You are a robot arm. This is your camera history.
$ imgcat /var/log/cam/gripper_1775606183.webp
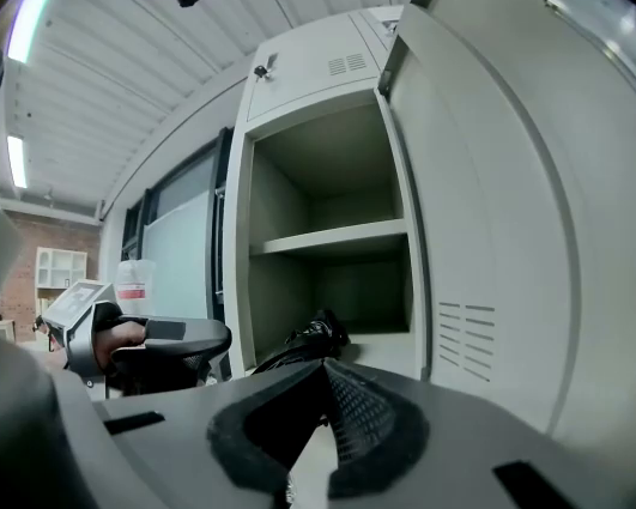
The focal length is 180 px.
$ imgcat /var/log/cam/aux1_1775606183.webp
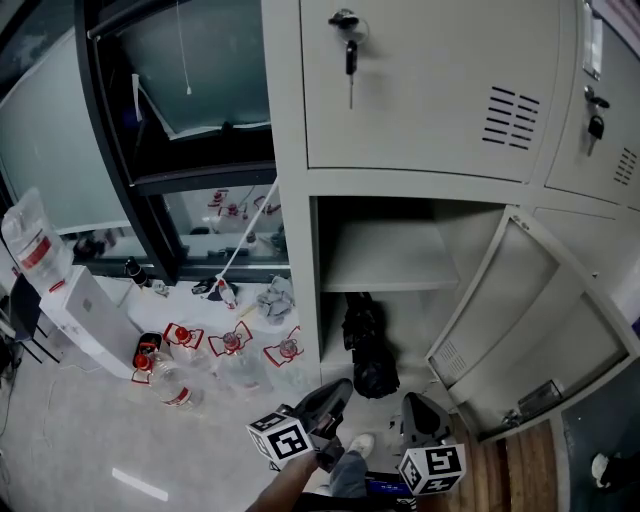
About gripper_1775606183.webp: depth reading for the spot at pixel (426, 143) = 0.153 m
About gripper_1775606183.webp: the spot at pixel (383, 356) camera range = 0.267 m
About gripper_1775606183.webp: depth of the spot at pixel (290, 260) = 0.440 m
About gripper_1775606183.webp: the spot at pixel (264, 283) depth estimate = 0.325 m
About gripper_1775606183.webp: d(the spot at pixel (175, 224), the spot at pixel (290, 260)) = 1.841 m
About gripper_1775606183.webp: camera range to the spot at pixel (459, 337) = 0.119 m
